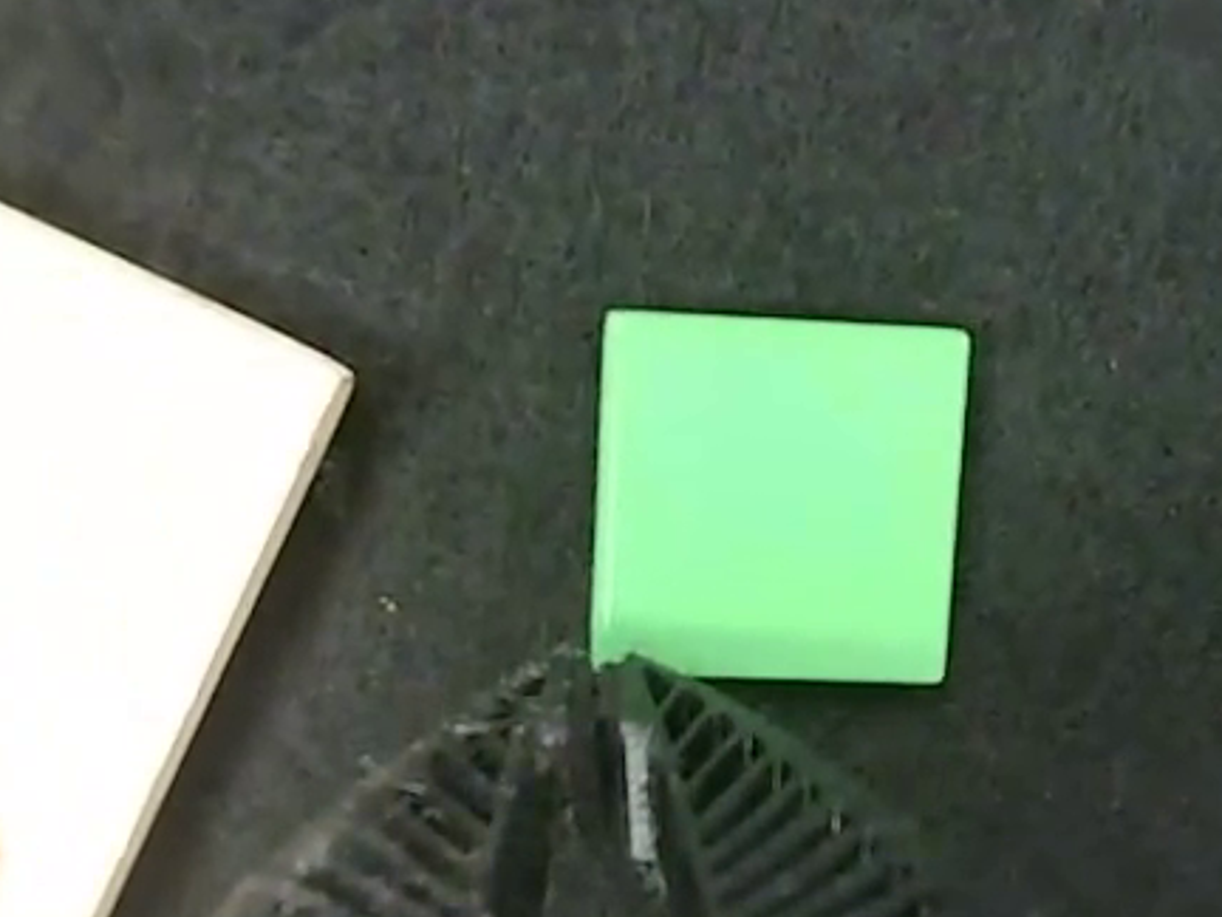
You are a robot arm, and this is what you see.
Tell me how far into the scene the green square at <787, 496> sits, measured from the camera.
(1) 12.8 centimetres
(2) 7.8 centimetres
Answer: (1) 12.8 centimetres
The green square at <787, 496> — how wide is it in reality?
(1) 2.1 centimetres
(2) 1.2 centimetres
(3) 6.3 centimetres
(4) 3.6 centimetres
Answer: (4) 3.6 centimetres
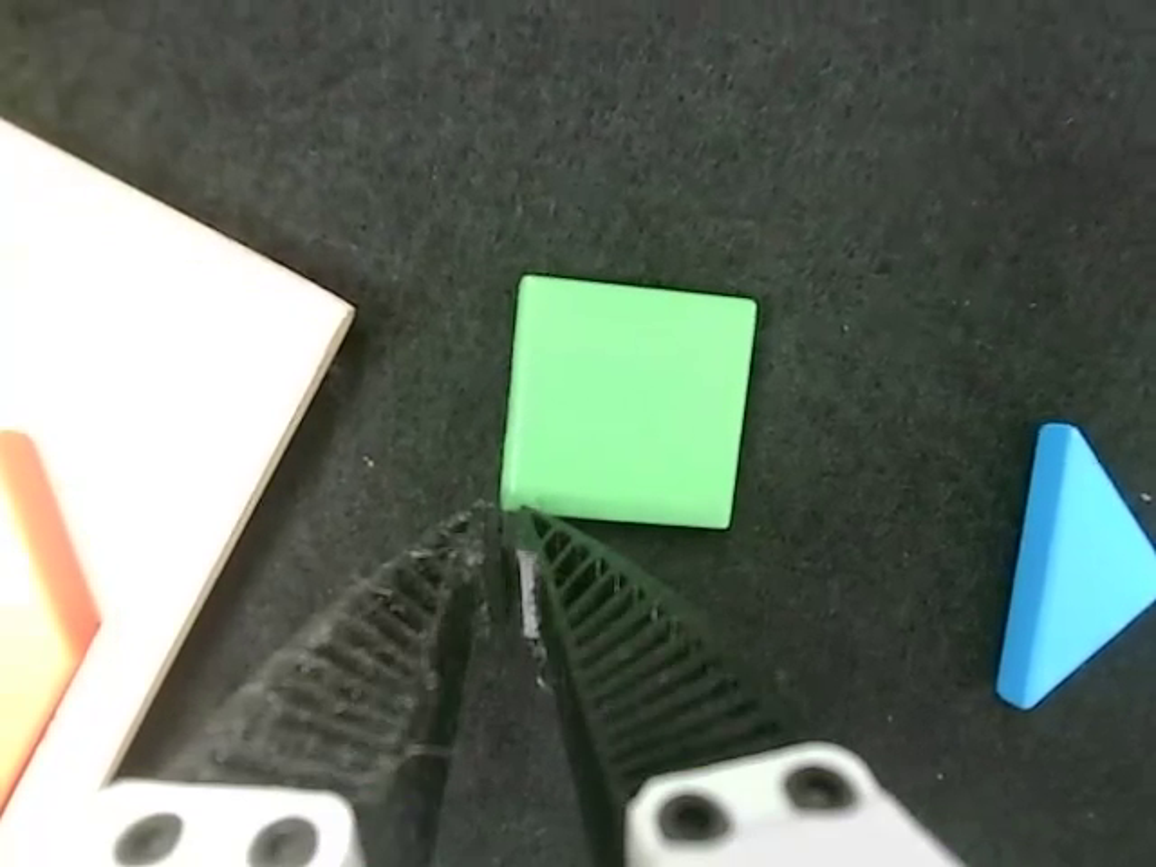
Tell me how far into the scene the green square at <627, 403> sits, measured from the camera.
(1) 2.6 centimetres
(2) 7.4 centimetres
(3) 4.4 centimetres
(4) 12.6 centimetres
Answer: (4) 12.6 centimetres
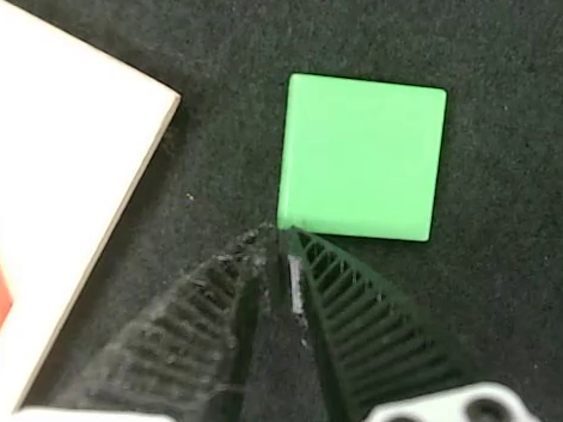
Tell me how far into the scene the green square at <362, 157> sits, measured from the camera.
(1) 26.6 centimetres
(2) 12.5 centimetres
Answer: (2) 12.5 centimetres
